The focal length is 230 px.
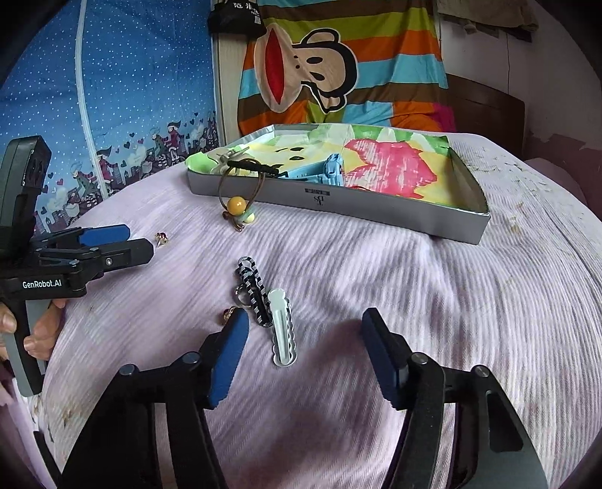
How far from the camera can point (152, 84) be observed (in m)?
0.62

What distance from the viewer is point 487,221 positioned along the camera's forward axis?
15.6cm

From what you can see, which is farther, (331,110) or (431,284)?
(331,110)

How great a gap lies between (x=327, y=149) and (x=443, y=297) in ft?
1.03

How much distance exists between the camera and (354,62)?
105.9 centimetres

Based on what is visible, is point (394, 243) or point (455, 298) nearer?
point (455, 298)

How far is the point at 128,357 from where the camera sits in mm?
106

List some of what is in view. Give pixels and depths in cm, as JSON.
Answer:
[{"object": "ribbed lilac bedspread", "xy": [414, 301], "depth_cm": 12.8}, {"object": "white scalloped hair clip", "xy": [282, 331], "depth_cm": 13.3}]

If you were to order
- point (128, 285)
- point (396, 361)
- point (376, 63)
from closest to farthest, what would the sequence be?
point (396, 361) < point (128, 285) < point (376, 63)

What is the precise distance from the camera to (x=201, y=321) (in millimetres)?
142

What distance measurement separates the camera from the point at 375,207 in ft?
0.63

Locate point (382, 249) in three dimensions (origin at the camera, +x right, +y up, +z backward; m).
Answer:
(0.060, 0.003, -0.168)

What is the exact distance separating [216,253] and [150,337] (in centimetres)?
9.1

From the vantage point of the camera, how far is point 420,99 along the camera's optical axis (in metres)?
1.00

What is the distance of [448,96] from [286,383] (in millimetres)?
1652

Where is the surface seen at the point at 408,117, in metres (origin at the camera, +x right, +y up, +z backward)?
(0.573, 0.741, -1.005)

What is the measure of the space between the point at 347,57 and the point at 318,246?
1546mm

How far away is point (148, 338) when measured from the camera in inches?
4.72
